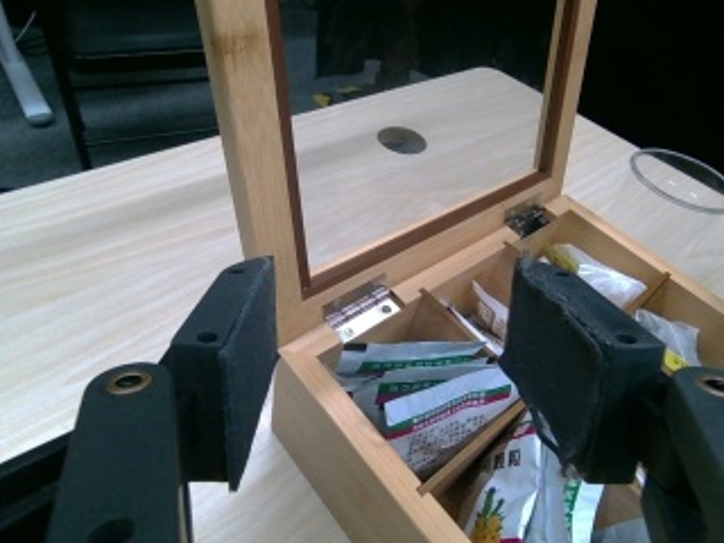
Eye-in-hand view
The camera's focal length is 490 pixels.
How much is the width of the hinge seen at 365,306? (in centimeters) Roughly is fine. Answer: 2 centimeters.
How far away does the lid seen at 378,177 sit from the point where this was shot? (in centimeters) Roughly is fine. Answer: 22 centimeters.
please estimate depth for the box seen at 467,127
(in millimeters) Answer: 252 millimeters.
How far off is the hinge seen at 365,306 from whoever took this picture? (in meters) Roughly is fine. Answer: 0.23 meters.
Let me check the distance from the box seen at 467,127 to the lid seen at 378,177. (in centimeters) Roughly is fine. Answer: 6 centimeters.
